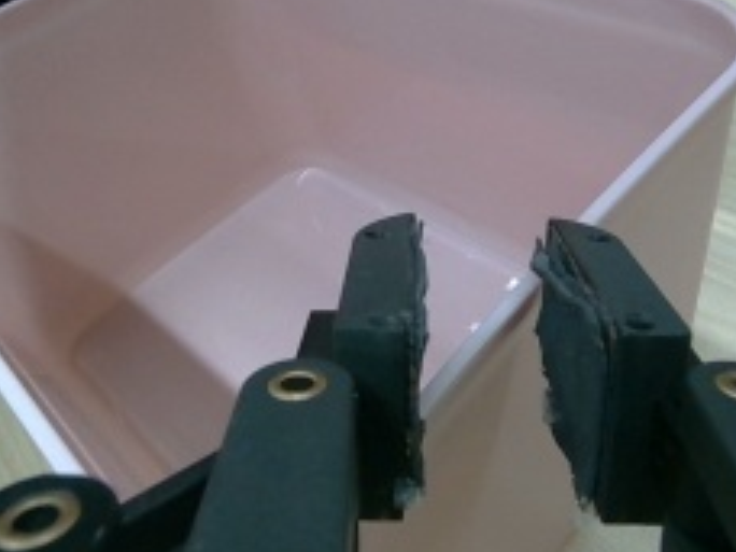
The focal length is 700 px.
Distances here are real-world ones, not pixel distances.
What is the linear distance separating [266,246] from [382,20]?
0.370 feet

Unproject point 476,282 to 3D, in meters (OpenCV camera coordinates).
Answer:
(0.042, 0.002, 0.268)

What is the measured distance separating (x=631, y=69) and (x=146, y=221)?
0.206 metres

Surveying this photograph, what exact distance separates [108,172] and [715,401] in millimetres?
259

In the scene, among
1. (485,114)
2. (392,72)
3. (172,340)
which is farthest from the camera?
(172,340)

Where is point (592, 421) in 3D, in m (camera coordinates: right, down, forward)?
(0.025, 0.016, 0.077)

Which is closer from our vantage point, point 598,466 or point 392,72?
point 598,466

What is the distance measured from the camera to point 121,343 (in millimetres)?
290

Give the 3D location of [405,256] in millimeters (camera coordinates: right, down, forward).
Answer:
(5, -3, 89)

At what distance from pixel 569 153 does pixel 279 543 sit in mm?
183

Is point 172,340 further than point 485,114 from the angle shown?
Yes

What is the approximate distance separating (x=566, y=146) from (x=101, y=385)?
193mm

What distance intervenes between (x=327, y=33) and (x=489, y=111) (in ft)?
0.262

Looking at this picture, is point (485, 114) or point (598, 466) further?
point (485, 114)

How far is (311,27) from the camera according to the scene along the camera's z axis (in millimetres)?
274

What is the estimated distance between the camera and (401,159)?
288 millimetres

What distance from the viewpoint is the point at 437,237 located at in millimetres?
288

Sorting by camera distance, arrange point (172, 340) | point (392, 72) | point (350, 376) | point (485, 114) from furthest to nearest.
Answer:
point (172, 340), point (392, 72), point (485, 114), point (350, 376)

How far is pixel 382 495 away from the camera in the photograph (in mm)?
78

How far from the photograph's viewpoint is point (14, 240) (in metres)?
0.265

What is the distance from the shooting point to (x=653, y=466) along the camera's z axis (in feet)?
0.248

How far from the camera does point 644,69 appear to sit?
6.80 inches

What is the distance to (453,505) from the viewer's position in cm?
10.6
